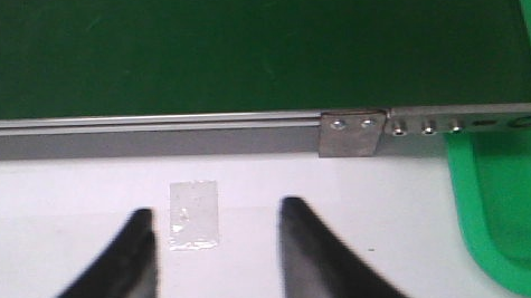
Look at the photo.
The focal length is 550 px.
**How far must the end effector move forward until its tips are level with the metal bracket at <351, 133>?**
Approx. 7.3 inches.

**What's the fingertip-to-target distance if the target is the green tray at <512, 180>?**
10.9 inches.

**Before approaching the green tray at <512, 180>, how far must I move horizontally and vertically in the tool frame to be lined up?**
To center the green tray at <512, 180> on the tool axis, the gripper moves 6.8 inches right and 3.6 inches down.

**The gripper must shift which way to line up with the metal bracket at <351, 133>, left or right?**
Hmm, right.

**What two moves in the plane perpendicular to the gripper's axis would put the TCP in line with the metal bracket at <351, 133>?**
Move the gripper 2.9 inches right and 2.3 inches down.

